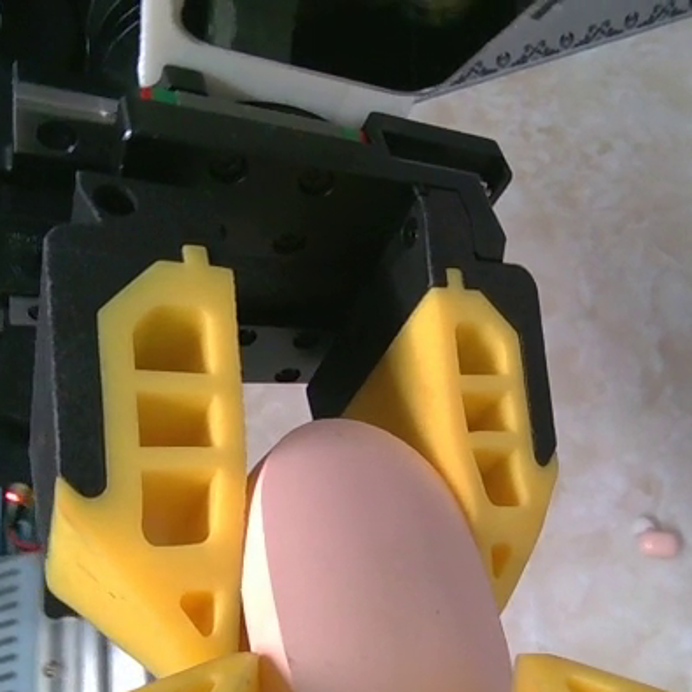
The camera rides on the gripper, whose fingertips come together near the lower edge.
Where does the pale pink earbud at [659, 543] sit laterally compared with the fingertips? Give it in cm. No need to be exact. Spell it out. right fifteen centimetres
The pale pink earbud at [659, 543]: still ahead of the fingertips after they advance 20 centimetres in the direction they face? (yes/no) yes
